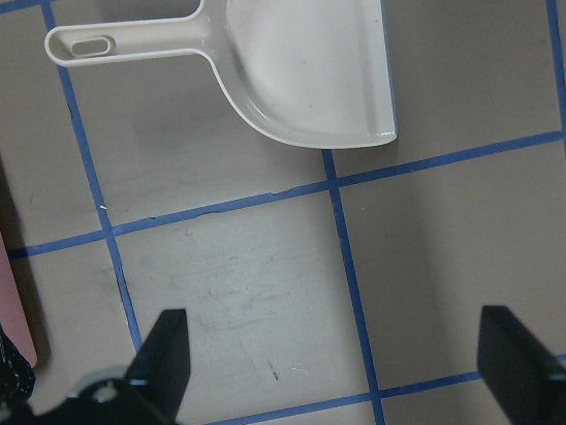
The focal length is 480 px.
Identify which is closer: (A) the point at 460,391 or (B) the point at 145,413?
(B) the point at 145,413

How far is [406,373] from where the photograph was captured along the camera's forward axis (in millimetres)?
493

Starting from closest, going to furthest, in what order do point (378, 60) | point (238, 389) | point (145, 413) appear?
point (145, 413), point (378, 60), point (238, 389)

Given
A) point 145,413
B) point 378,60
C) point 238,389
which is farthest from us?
point 238,389

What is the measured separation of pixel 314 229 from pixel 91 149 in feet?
0.784

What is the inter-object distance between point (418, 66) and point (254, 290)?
282 millimetres

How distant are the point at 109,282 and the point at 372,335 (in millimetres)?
277

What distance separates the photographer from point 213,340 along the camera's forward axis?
49.9 centimetres

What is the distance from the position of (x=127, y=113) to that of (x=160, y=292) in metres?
0.185

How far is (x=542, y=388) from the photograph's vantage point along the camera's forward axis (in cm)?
10.2

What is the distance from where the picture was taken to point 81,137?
485 millimetres

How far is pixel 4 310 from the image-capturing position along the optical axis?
47.0cm

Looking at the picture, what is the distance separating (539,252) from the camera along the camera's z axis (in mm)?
483

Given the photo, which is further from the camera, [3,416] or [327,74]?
[327,74]

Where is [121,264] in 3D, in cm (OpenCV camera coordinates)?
(-16.7, 5.3, 49.7)

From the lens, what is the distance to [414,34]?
0.476 metres

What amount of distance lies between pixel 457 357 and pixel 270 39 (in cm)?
37.0

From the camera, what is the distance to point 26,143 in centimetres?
48.7

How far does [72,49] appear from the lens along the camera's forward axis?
0.423 m

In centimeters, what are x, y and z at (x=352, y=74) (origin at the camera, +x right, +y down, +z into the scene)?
(6.7, -13.2, 45.6)

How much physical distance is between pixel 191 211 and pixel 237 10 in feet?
0.655

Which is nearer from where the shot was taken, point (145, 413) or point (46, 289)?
point (145, 413)

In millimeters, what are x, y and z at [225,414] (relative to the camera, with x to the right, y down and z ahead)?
(-60, 211, 502)
